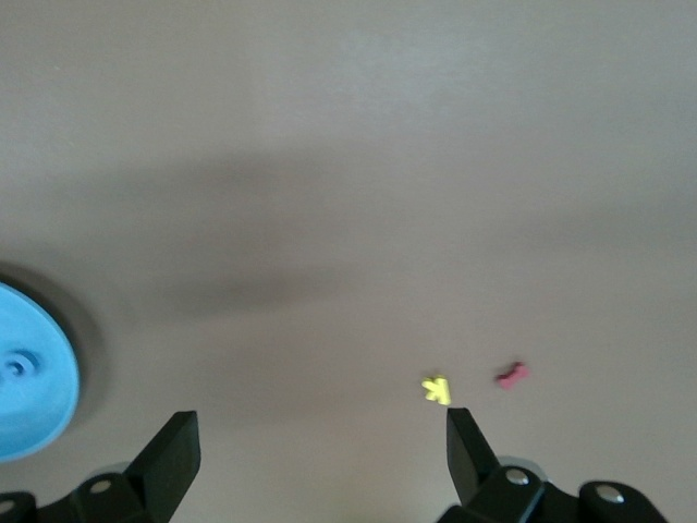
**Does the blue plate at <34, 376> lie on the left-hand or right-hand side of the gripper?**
Left.

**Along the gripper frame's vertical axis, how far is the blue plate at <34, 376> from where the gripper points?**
3.0 in down.

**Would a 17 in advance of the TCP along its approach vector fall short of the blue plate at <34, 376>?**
No.

